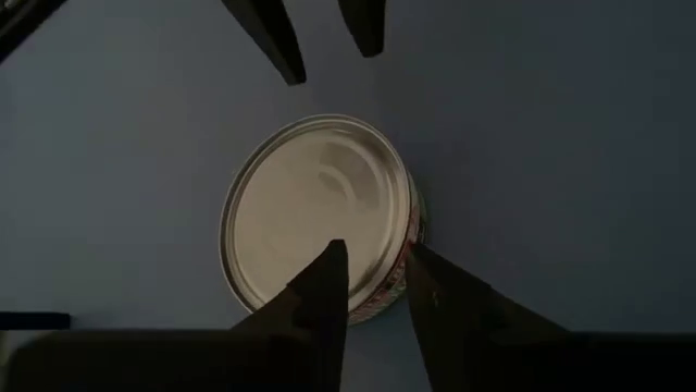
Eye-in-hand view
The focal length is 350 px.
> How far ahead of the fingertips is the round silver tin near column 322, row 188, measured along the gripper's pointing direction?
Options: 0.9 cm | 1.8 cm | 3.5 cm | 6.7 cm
3.5 cm
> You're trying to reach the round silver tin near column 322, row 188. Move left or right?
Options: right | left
left
